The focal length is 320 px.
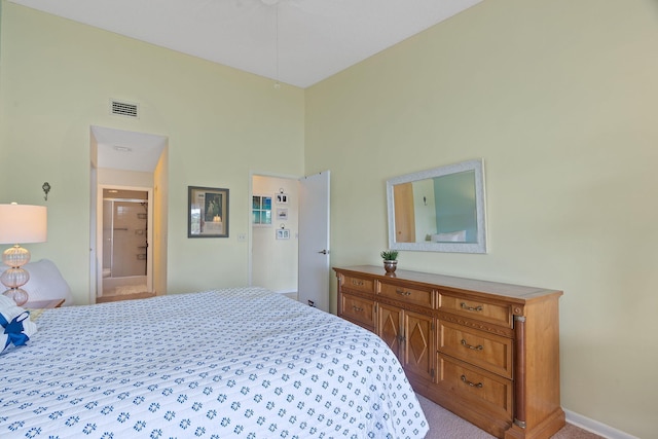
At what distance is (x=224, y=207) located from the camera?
416 cm

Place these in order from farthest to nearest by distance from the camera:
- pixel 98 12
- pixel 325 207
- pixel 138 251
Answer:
pixel 138 251, pixel 325 207, pixel 98 12

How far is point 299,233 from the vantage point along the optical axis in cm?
481

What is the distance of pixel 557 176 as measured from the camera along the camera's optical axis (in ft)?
7.32

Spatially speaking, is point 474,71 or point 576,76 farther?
point 474,71

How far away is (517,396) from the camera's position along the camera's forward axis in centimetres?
191

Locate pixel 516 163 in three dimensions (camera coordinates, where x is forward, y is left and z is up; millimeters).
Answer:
(2445, -1419, 420)

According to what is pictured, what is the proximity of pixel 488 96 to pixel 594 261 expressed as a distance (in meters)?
1.45

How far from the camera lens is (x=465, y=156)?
9.12 ft

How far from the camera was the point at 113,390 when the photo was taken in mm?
1057

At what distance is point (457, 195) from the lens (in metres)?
2.79

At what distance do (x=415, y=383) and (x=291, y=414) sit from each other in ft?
5.44

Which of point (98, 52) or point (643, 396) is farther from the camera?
point (98, 52)

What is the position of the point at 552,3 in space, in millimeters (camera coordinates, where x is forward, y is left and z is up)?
(2266, -1567, 1513)

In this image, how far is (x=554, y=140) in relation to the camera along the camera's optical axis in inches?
88.6

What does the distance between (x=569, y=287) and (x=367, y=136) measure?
2452 millimetres

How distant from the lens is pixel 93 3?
2971mm

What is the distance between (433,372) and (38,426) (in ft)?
7.36

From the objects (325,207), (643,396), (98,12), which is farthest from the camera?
(325,207)

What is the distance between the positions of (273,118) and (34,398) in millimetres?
4076

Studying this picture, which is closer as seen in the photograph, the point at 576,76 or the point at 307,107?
the point at 576,76

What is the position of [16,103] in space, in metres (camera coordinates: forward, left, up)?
(3.02, 2.91, 1.08)

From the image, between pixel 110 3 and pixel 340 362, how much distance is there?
3657mm
